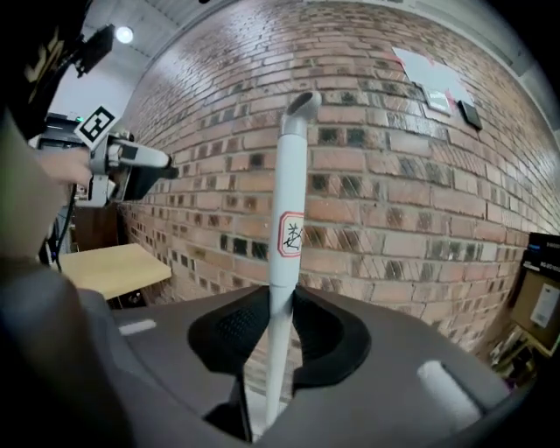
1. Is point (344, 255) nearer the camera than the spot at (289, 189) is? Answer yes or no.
no
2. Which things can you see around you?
White tapered object, brick wall, yellowish tabletop, black-and-white square marker, cardboard box
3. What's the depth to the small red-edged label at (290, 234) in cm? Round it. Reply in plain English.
The small red-edged label at (290, 234) sits about 9 cm away.
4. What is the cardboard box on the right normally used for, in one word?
Storage
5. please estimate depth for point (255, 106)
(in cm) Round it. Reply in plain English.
Maybe 32 cm.
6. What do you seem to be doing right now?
Gripping a long white object
